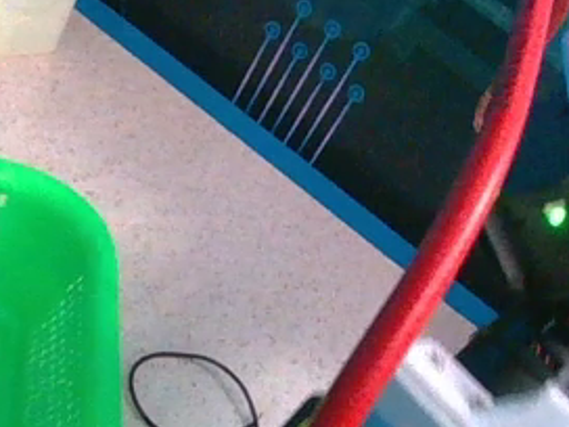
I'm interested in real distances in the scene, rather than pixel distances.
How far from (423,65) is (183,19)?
27.4 centimetres

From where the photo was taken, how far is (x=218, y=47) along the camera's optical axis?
88.1cm

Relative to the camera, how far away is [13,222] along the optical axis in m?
0.504

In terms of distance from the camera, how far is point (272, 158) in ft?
2.796

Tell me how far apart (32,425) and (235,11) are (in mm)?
530

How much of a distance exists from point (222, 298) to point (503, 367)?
344 mm

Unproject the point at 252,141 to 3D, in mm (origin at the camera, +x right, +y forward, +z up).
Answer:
(-35, 857, 75)

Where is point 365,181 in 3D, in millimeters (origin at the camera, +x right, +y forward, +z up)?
(84, 859, 34)

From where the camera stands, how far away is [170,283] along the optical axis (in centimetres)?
63.5

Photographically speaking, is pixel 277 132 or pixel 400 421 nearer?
pixel 400 421

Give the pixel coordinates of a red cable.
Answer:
(427,281)

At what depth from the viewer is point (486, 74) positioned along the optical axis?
762 millimetres

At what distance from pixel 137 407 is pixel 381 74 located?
428 millimetres

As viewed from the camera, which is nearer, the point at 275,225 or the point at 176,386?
the point at 176,386

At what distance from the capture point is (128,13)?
36.20 inches

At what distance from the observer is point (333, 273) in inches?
29.27

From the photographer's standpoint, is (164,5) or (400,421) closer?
(400,421)

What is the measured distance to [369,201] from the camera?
0.864 meters
